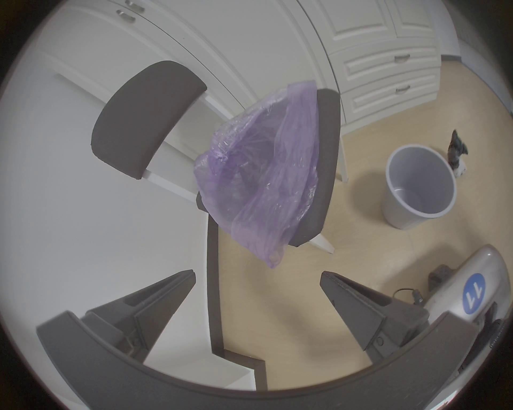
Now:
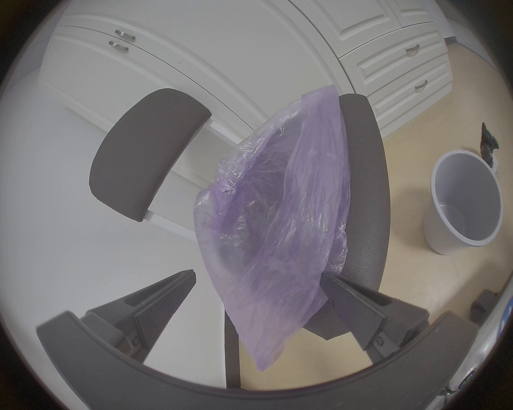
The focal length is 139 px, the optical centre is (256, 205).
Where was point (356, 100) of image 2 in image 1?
[329, 95]
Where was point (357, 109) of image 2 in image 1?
[329, 102]
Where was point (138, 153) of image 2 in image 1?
[141, 117]
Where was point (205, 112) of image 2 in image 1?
[202, 86]
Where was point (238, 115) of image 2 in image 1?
[231, 92]
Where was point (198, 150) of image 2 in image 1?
[189, 120]
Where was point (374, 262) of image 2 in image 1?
[323, 195]
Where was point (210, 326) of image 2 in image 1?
[192, 288]
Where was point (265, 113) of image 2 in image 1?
[255, 93]
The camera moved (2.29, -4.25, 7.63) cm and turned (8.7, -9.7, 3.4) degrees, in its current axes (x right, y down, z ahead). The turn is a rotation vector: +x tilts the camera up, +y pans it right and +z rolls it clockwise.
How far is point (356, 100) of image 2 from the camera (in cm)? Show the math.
In image 1: (329, 95)
Lens distortion: too large to triangulate
Estimated depth: about 17.6 cm
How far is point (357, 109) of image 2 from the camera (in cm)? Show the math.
In image 1: (329, 102)
Lens distortion: too large to triangulate
Estimated depth: about 16.6 cm
